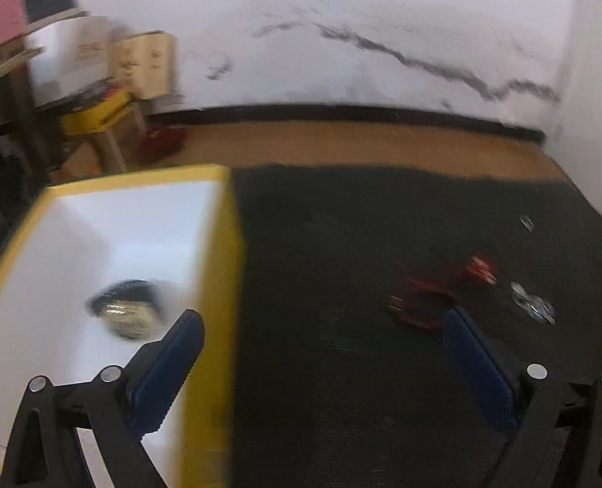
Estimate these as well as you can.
The depth at point column 346, row 35 is 1171 millimeters.
distance from point column 440, row 326 to point column 249, row 41 is roughly 1478 millimeters
Point column 249, row 41 sits 1208 millimeters from the camera.
In this image, the depth of point column 134, row 28 is roughly 1092 millimeters.
The range from the camera to point column 308, row 405 is 226 millimeters.
As far as I can tell, point column 440, row 326 is 269 millimeters from the camera.
Relative to the camera, point column 489, row 225 sits at a depth of 356 millimeters.
The camera's distance to point column 230, row 32 comes out to 1170 millimeters.
